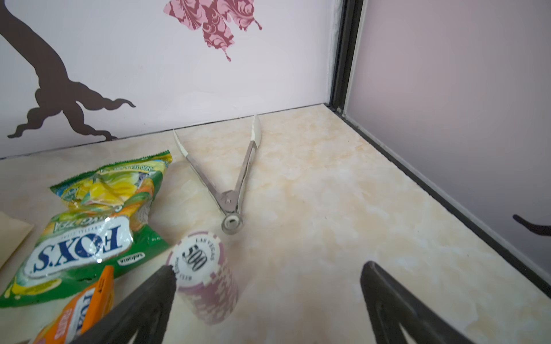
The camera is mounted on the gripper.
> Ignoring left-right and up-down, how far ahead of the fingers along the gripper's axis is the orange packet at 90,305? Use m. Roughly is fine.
About 0.02 m.
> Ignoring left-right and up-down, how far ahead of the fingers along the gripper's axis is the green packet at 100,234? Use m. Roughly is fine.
About 0.07 m.
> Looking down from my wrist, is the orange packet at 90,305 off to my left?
yes
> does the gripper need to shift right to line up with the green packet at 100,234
no
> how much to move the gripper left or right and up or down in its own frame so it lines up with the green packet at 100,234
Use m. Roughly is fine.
0.16 m to the left, then 0.05 m down.
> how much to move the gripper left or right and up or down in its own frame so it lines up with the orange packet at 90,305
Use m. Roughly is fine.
0.14 m to the left, then 0.07 m down.
